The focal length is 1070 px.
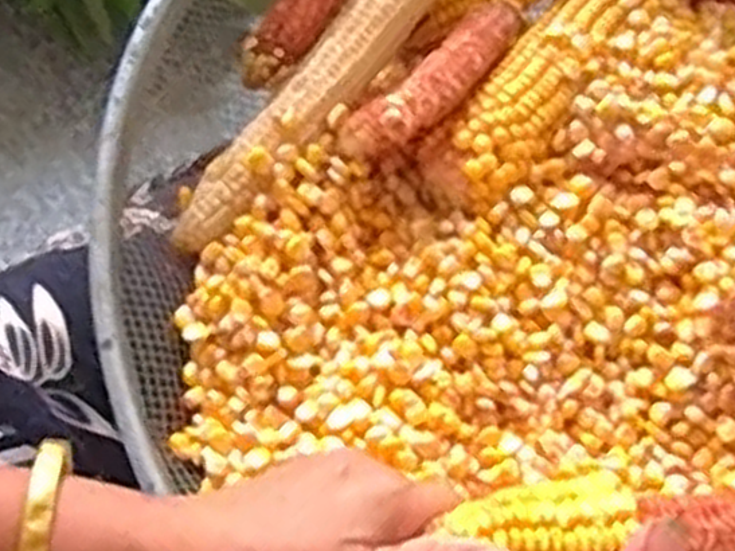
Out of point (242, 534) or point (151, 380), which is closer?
point (242, 534)

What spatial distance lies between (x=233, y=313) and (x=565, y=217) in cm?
16.1

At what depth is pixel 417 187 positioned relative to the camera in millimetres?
532

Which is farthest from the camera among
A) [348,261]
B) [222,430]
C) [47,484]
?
[348,261]

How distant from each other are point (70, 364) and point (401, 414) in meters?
0.149

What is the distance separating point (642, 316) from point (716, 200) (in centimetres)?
6.6

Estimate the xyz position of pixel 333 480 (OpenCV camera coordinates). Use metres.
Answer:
(-0.011, 0.067, 0.351)

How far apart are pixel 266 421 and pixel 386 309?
0.251 ft

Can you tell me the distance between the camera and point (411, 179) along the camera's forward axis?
1.746ft

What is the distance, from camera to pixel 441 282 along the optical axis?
48.3 cm

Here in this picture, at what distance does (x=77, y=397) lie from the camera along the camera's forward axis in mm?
469

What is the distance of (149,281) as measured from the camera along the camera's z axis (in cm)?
46.2

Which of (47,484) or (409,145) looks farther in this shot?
(409,145)

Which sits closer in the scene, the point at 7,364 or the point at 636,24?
the point at 7,364

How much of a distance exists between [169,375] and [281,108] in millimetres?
132

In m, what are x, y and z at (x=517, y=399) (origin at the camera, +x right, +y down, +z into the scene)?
(0.066, 0.055, 0.473)

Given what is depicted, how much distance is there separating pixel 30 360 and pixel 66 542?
163mm

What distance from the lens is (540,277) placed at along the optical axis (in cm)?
49.1

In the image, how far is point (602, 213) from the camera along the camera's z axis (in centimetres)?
50.2

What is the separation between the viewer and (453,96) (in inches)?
19.76

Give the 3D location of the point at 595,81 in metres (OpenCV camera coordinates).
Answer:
(0.110, -0.094, 0.520)

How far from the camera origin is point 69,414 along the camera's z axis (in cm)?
46.3

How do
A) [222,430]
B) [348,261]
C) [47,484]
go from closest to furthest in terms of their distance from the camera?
[47,484], [222,430], [348,261]
